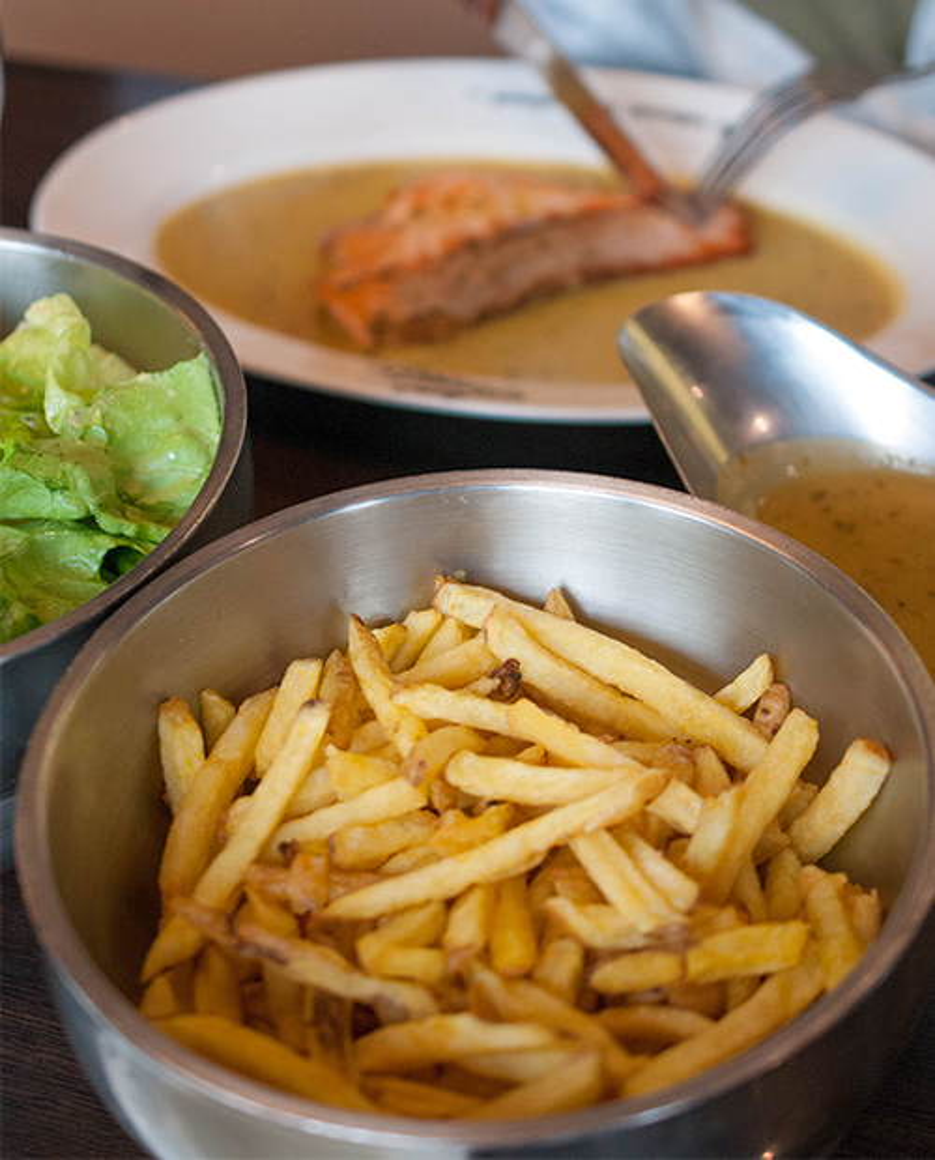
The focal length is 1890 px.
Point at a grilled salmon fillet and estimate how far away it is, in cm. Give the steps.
Pixel: (496, 251)
Endpoints: (320, 277), (743, 217)
Apparent span = √((743 − 320)² + (277 − 217)²) = 427 px
Actual span ≈ 14.0 cm
Distance from the camera = focal length × actual span ÷ apparent span = 1890 × 14.0 ÷ 427 = 62.0 cm
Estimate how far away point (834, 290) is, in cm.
62.0
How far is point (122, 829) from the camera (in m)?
0.396
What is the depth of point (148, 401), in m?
0.448
